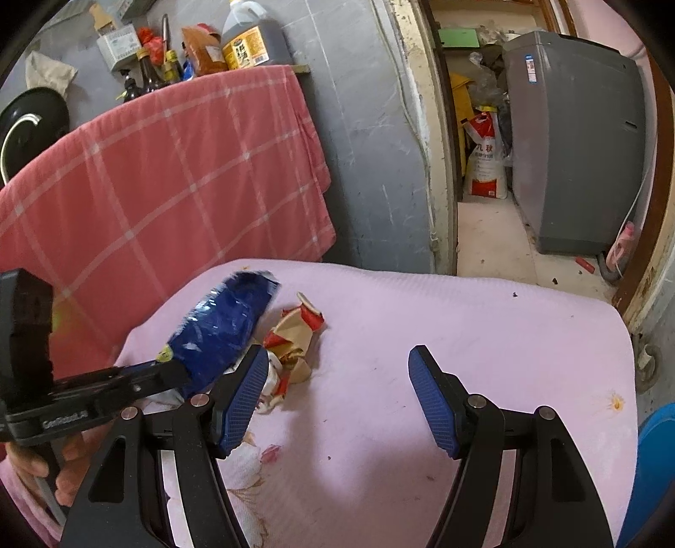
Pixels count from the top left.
The point at (494, 259) sits 86.6 cm from the camera.
Measured from the camera, the point at (444, 164) is 47.6 cm away.
The z-distance from the camera to the point at (181, 173) is 25.8 cm.
The point at (228, 218) and the point at (290, 392) differ in depth, and the closer of them is the point at (290, 392).
Going straight from the point at (355, 378) to the point at (541, 374) covers 11.2 cm.
The point at (355, 378) appears at a camera distance of 14.6 cm.
